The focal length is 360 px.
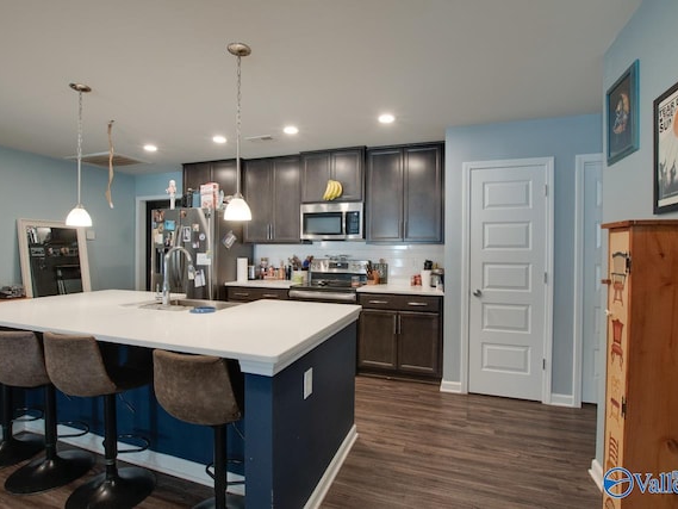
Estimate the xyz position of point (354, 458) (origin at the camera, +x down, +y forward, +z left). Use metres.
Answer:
(1.30, 2.29, -0.10)

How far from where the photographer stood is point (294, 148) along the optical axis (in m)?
4.06

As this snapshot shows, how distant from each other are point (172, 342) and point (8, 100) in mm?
2724

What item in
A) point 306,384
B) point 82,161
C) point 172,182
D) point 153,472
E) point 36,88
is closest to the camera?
point 306,384

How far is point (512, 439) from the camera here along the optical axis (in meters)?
2.53

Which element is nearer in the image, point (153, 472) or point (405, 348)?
point (153, 472)

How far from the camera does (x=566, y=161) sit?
3049 millimetres

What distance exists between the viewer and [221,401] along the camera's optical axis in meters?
1.45

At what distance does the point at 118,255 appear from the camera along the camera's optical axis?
5.33 m

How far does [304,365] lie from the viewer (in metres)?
1.73

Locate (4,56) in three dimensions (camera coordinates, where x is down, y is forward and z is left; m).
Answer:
(-1.17, 2.13, 1.99)

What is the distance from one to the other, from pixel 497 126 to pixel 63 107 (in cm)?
365

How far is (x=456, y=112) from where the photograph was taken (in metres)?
2.97

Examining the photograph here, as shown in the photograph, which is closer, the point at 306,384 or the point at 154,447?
the point at 306,384

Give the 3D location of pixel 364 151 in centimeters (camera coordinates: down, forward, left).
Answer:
(-113, 396, -27)

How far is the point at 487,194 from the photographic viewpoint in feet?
10.6

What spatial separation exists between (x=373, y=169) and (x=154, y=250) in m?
2.81

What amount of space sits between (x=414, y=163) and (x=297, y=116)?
1.38 meters

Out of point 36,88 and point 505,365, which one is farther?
point 505,365

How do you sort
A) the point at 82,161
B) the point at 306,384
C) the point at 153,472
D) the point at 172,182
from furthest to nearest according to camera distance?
1. the point at 82,161
2. the point at 172,182
3. the point at 153,472
4. the point at 306,384

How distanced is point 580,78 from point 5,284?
5.83m

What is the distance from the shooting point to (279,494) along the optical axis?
1.49 meters

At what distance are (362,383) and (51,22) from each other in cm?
345
